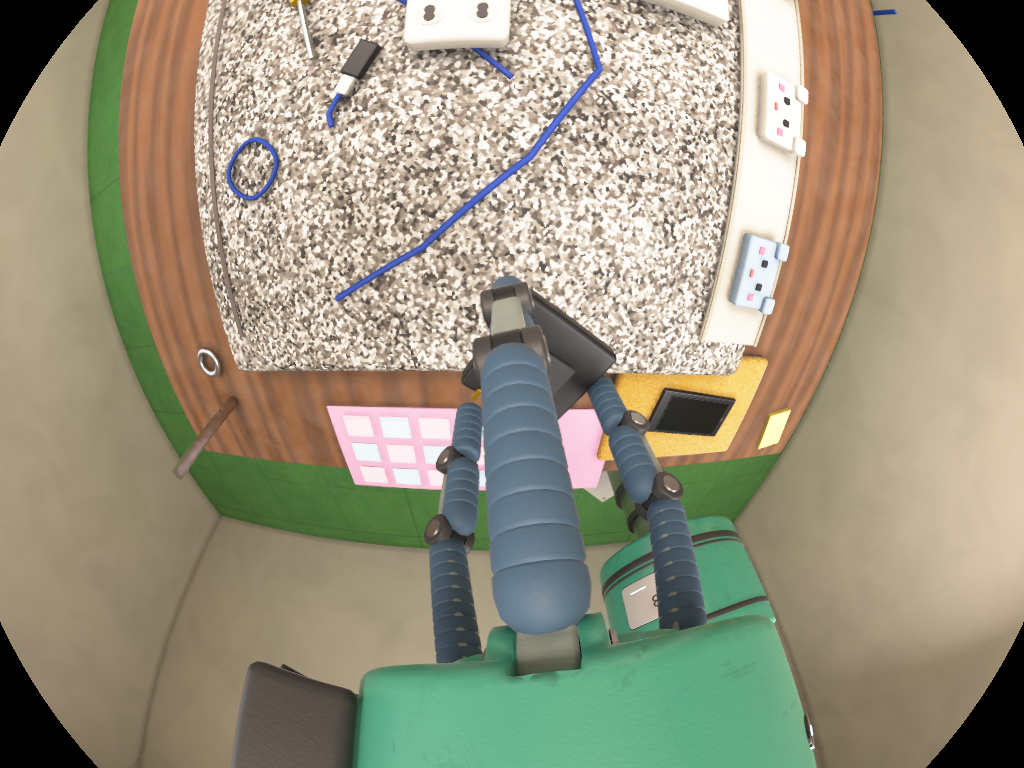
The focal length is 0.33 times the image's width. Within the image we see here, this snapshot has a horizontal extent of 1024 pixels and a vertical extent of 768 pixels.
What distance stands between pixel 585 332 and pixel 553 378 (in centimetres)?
2.9

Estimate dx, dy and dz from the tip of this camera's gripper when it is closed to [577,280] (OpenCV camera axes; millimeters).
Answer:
(59, -103, 158)

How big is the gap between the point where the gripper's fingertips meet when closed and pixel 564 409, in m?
0.032

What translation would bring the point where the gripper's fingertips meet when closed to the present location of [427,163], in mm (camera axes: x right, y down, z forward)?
(-86, -200, 86)

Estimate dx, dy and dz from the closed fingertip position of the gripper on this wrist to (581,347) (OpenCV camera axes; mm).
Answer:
(27, -16, -5)

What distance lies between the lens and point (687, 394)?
1.481ft

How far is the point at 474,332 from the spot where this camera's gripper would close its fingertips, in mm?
199

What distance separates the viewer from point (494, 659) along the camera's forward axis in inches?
1.45

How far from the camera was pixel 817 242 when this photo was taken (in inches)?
13.39

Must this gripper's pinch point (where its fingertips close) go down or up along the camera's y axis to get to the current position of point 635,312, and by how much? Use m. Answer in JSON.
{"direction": "up", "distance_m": 0.076}

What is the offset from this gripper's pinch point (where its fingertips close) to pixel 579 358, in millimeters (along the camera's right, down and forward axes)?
(27, -10, -2)

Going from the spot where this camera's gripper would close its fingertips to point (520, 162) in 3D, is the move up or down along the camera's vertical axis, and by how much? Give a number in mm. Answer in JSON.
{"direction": "up", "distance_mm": 197}

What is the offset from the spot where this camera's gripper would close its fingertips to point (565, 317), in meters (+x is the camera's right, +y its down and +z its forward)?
(0.018, -0.030, -0.012)

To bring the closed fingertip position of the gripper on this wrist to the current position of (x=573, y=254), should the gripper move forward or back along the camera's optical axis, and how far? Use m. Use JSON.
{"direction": "forward", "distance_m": 0.143}

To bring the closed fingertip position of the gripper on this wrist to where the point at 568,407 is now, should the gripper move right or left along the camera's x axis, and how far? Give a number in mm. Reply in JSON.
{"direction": "right", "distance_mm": 24}

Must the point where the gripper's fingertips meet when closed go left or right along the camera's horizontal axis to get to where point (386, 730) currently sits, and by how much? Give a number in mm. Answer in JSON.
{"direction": "left", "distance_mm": 27}

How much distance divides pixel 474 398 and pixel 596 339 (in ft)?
0.236

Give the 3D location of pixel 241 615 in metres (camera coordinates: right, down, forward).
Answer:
(-1.695, 1.450, 1.291)

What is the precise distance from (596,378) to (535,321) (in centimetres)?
4.8

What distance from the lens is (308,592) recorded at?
1.566m
